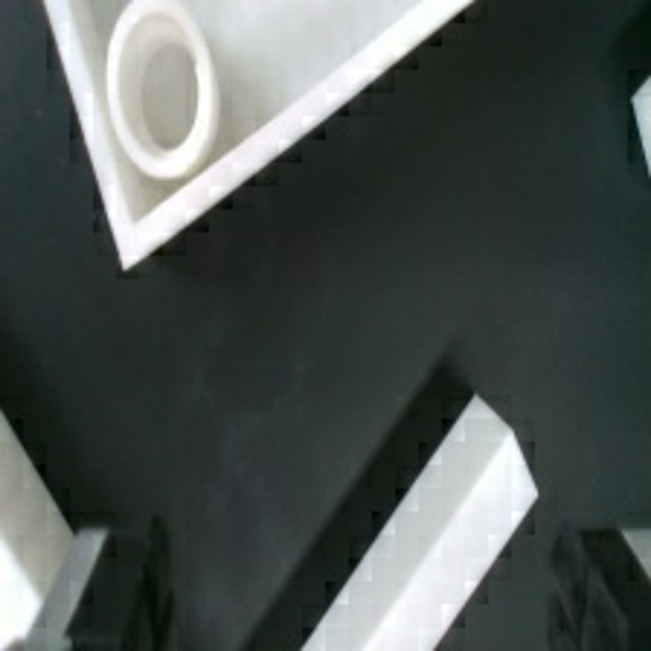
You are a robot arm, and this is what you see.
What's the camera depth reading for the white bar near (480,501)? (in centimeters) Round it.

roughly 18 cm

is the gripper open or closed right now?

open

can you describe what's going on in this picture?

a camera looks down at a dark surface with several white parts on it. there's a tray-like piece with a ring inside at the top left, a long angled bar near the bottom, and bits of other white pieces at the left and right edges. dark gripper fingers show in the two bottom corners.

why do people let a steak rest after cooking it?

resting helps the meat hold on to its juices when you cut it.

Find the distance between the point at (175,556) and the camera. (in centimeters) Round it.

roughly 19 cm

How far is the point at (387,260) from me, looking through this camera? (in centimeters) Round it.

roughly 19 cm

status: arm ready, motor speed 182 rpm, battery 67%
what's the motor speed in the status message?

182 rpm

Guess how far the point at (280,399) is from the lens. (in centimeters) Round it.

roughly 19 cm

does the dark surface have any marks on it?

faint, light smudges or scuffs

